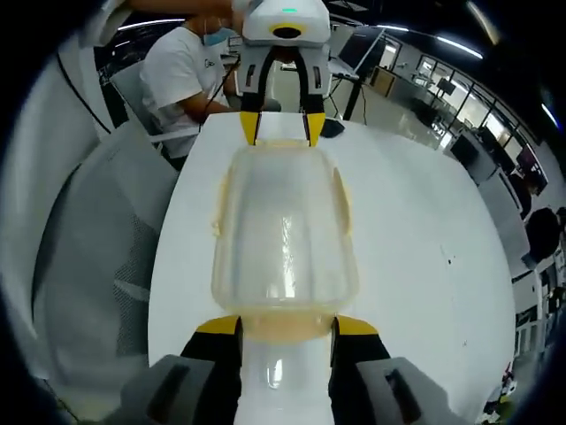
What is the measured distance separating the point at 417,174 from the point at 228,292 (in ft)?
1.884

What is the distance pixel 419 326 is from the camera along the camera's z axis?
22.9 centimetres

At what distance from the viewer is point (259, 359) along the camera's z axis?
19.7 centimetres

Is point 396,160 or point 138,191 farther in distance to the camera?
point 396,160

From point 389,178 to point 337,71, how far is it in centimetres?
43.2

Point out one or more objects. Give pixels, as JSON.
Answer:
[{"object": "person", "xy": [181, 66]}]

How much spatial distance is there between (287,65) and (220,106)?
0.307m

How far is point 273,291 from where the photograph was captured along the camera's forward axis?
17.8cm

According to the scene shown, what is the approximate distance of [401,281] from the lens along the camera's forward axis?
27.1 cm

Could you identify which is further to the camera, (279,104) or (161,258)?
(279,104)

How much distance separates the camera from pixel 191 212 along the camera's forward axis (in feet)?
0.962

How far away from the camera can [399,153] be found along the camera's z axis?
1.579 ft

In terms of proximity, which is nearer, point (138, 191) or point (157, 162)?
point (138, 191)

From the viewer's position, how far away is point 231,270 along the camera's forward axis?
186 millimetres

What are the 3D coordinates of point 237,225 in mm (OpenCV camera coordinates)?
(-54, -1, 211)

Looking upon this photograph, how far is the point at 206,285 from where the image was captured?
23.8cm

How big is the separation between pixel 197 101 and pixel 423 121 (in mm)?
4738

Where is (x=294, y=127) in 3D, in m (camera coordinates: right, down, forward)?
(0.030, -0.271, 0.462)
